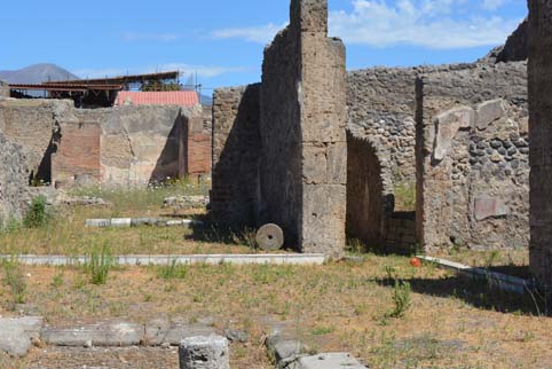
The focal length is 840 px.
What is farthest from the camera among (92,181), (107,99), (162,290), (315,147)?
(107,99)

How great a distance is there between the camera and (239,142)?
16.2m

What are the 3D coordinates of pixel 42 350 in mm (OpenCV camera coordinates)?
(-1893, 1350, 6699)

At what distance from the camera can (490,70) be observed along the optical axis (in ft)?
42.6

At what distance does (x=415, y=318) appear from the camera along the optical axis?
775 cm

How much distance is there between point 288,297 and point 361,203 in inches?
268

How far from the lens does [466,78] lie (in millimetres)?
12898

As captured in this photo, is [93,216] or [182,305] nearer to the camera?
[182,305]

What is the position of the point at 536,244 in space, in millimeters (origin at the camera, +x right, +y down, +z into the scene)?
(2635, 612, 8993)

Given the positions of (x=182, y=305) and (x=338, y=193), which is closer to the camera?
(x=182, y=305)

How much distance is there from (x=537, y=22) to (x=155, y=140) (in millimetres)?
21908

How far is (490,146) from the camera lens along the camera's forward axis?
42.2 ft

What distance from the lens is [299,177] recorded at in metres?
12.1

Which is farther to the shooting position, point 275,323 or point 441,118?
point 441,118

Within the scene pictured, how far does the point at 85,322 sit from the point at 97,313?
0.40 metres

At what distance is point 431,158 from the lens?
12.7 m

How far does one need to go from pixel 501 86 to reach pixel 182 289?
20.7 feet

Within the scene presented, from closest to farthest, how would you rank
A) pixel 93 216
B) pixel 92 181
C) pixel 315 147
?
pixel 315 147 < pixel 93 216 < pixel 92 181

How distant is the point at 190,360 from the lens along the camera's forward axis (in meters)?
4.80

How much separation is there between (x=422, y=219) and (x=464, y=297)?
3948mm

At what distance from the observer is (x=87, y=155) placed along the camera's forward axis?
29.3m

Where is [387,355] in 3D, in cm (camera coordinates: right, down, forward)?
(79, 124, 624)

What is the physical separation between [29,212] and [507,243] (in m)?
8.24
